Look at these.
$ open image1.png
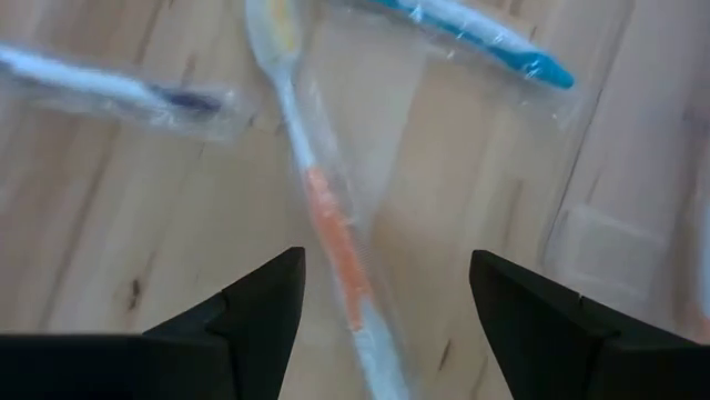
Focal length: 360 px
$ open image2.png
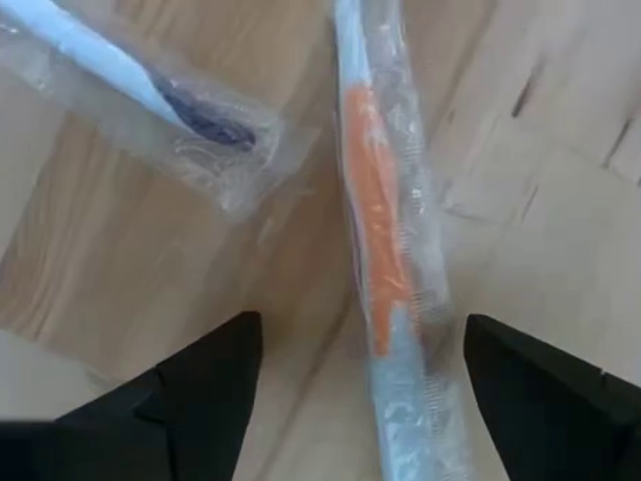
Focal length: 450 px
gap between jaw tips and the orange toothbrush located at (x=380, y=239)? 23 mm
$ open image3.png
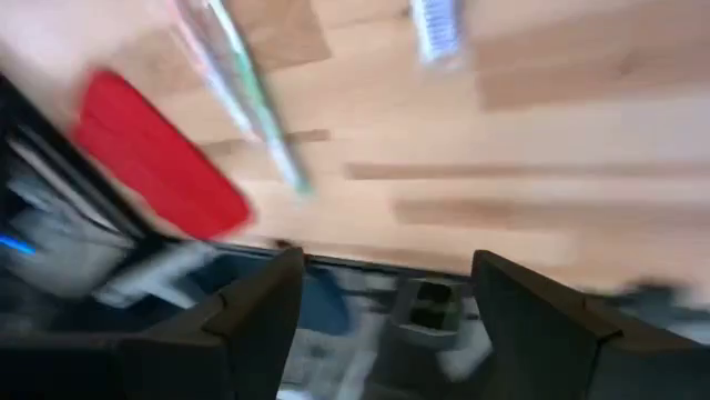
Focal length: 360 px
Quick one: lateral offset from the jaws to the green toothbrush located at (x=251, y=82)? Left: 78 mm
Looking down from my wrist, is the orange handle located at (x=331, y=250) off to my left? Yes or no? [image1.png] Yes
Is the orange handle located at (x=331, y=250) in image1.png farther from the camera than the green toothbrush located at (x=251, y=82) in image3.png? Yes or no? No
